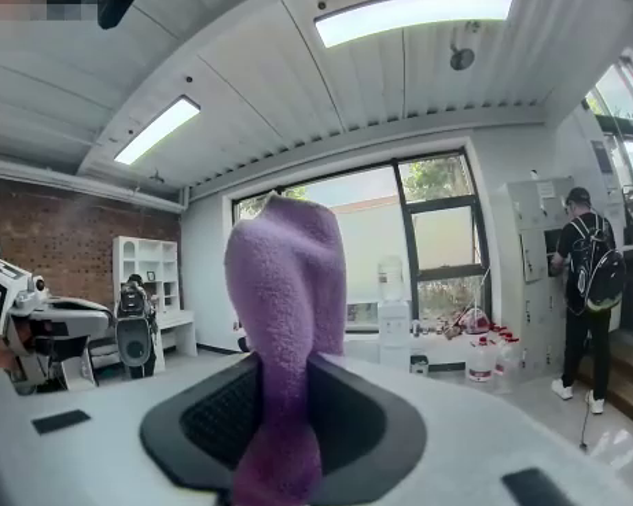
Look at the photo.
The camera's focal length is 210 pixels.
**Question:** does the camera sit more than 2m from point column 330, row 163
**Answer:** yep

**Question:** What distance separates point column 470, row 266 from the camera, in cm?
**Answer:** About 232cm from the camera.

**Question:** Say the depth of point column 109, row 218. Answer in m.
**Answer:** Looks like 2.23m.

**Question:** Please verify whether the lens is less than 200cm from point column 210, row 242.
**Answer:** nope

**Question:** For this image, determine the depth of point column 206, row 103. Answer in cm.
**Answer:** The depth is 158cm.

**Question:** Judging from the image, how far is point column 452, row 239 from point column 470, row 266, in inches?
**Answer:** Roughly 16in in a straight line.

